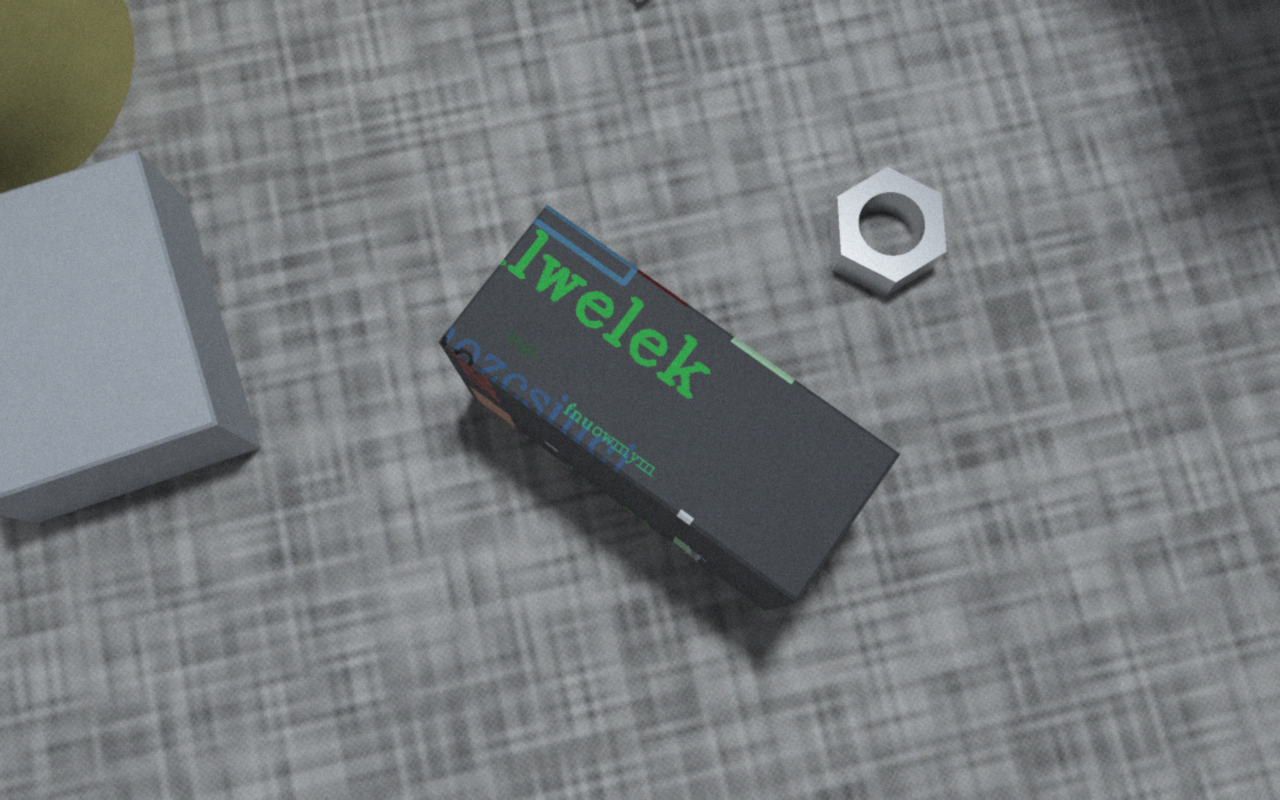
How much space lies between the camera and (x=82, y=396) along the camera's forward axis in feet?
0.891

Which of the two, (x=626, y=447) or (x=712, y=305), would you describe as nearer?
(x=626, y=447)

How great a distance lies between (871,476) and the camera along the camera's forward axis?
0.246 metres

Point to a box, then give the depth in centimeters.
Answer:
(665,411), 24.8 centimeters

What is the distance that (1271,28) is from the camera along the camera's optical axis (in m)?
0.328

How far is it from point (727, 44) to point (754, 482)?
0.448 ft

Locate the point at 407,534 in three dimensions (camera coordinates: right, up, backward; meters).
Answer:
(-0.056, -0.033, -0.300)

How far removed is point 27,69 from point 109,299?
0.184 feet

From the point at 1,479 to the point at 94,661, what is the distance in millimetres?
52

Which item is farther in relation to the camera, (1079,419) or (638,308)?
(1079,419)

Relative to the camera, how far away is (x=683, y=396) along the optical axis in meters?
0.249

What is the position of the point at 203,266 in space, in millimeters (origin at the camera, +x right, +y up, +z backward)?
(-109, 33, -308)

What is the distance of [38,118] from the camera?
0.293m

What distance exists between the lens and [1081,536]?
301mm

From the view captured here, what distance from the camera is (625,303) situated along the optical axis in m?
0.252

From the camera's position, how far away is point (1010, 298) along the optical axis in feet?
1.026

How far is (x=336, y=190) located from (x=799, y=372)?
0.127 meters

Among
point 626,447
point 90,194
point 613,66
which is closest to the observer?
point 626,447
